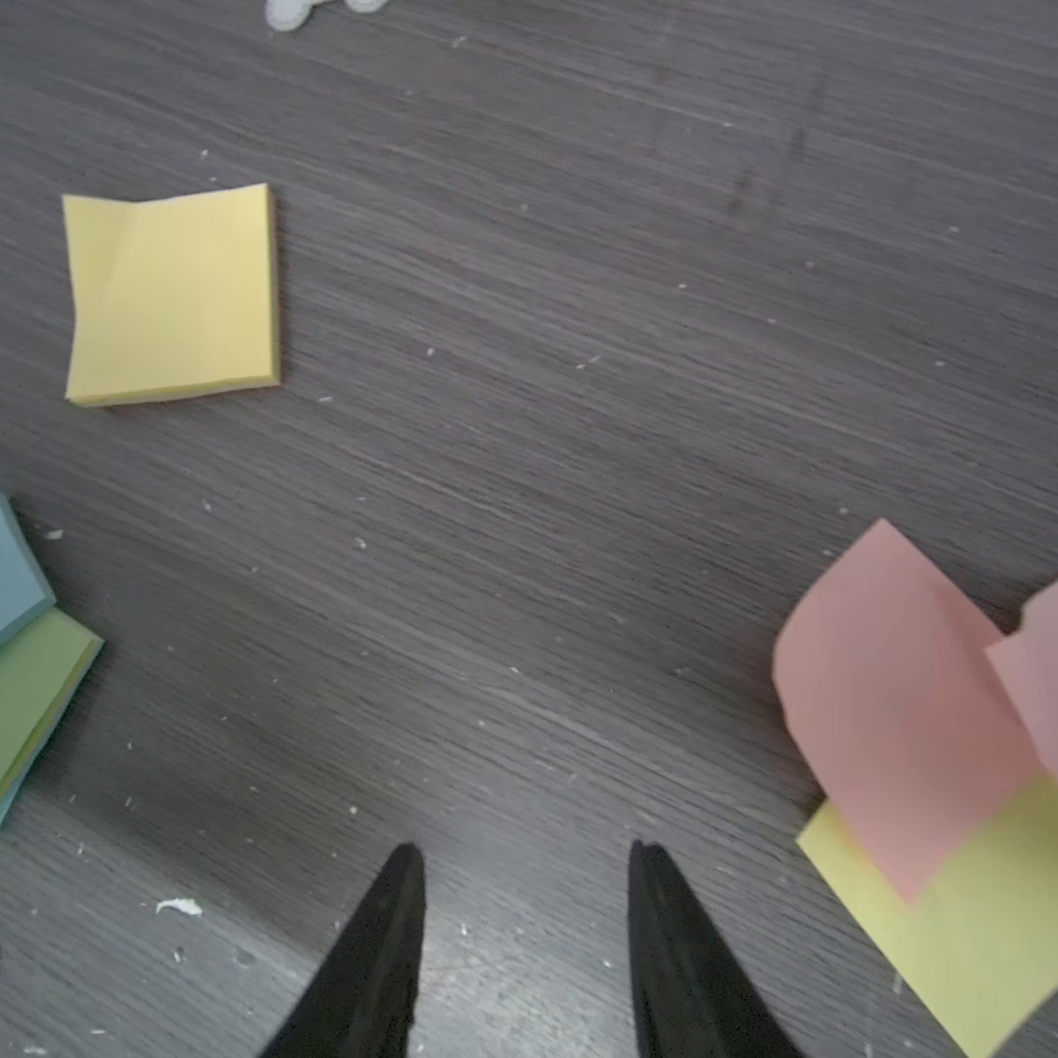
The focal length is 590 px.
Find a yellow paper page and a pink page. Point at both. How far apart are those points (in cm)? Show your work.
Yellow paper page: pixel (1029, 901), depth ~ 16.5 cm
Pink page: pixel (899, 714), depth ~ 17.2 cm
Offset across the image ~ 5.6 cm
Depth offset = 17.2 - 16.5 = 0.7 cm
Distance = sqrt(offset across the image**2 + depth offset**2) = sqrt(5.6**2 + 0.7**2) = 5.6 cm
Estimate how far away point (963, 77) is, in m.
0.215
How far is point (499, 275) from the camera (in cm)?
22.3
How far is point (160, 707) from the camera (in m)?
0.210
